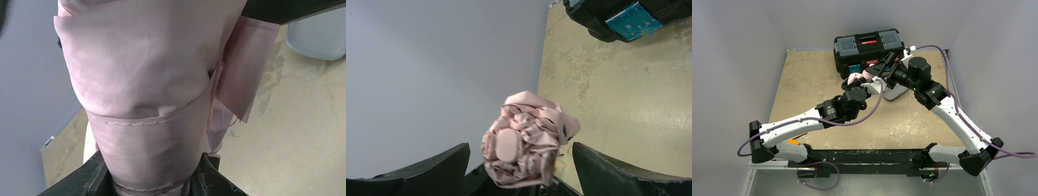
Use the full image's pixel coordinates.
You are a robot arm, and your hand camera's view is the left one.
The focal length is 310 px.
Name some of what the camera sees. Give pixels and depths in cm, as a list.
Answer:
- furled umbrella (142,64): 7.7 cm

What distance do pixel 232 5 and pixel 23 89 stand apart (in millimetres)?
713

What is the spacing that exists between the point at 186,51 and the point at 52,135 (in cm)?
83.4

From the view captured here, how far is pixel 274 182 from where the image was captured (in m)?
0.424

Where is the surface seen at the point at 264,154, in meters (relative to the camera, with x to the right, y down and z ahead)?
(0.129, 0.080, 0.444)

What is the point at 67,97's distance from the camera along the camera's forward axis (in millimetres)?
769

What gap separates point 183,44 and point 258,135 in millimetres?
406

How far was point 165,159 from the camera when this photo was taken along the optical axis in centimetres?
9.1

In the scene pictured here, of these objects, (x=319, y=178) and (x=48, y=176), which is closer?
(x=319, y=178)

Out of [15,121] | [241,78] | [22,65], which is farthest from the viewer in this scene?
[15,121]

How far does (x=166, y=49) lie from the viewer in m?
0.076

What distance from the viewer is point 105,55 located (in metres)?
0.078

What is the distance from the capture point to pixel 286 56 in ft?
1.541

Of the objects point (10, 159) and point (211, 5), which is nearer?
point (211, 5)

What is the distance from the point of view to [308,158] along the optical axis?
0.405m

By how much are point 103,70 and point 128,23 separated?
1.4 centimetres

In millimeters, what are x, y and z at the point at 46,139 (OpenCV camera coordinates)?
(-341, 113, 843)

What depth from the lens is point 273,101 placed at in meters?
0.461
